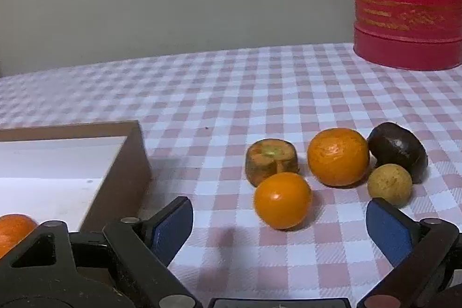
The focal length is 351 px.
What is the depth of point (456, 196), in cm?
19.1
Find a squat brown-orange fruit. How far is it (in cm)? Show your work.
Position in the image: (271, 161)
Edge pixels: (245, 167), (295, 150)
Span in the image = √((295 - 245)² + (167 - 150)²) = 53 px
Physical span ≈ 3.3 cm
Depth = focal length · physical span / span in the image = 351 · 3.3 / 53 = 21.9 cm
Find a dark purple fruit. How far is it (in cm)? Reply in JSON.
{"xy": [398, 157], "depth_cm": 19.5}
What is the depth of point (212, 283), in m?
0.153
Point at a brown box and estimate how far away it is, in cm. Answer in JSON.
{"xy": [118, 184], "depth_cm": 17.4}
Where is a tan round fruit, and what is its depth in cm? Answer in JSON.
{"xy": [390, 185], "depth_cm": 17.9}
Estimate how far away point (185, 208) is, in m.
0.130
